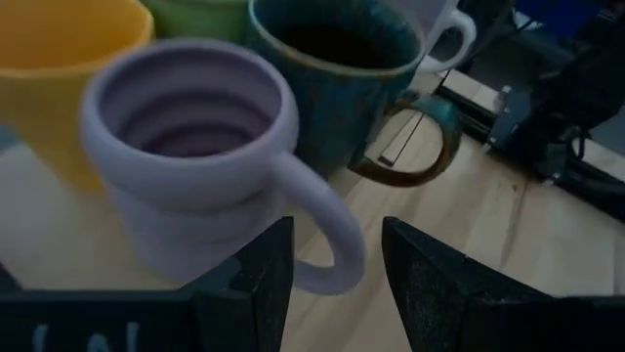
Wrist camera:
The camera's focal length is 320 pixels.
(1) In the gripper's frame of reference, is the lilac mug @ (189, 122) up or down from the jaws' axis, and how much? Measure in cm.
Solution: up 3 centimeters
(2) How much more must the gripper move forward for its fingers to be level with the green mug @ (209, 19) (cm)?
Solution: approx. 10 centimeters
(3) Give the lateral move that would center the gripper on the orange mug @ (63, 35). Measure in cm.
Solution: left 16 centimeters
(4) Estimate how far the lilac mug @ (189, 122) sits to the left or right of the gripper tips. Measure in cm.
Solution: left 7 centimeters
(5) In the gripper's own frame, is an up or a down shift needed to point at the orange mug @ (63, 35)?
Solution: up
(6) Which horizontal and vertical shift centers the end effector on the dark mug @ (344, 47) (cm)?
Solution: right 1 centimeter, then up 7 centimeters
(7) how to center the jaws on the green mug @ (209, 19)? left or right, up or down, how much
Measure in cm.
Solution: left 7 centimeters, then up 8 centimeters
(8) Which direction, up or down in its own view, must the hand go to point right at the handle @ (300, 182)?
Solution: up
